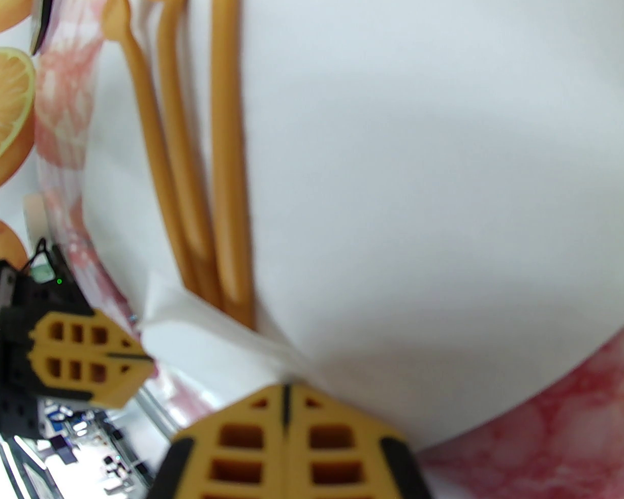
Query: Say how far pixel (39, 230) is from pixel (98, 446). Use centimeters.
Result: 374.8
Query: Which of these is closer to the viewer: pixel (39, 230) or pixel (322, 58)?
Result: pixel (322, 58)
Query: Find the depth of pixel (515, 382). Use centimeters.
Result: 5.2
Query: what depth is pixel (518, 336) at
Use centimeters.
Result: 5.1
Query: Need the farther of pixel (427, 158) and pixel (98, 446) from the camera.
Result: pixel (98, 446)
Query: How far does pixel (322, 58) sit from pixel (226, 420)? Use centimeters.
Result: 8.1
Query: how far away is pixel (518, 336) from pixel (427, 158)
Use centimeters.
Result: 3.6
